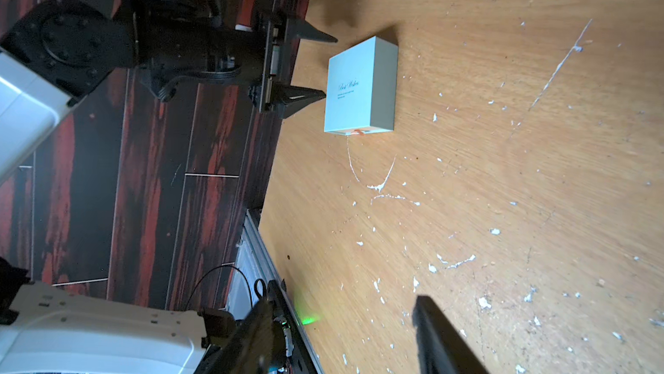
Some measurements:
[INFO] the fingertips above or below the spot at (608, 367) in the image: Above.
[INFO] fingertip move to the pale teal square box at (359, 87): 0.03 m to the right; 0.00 m up; 0.25 m forward.
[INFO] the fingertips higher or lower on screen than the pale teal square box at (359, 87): Lower.
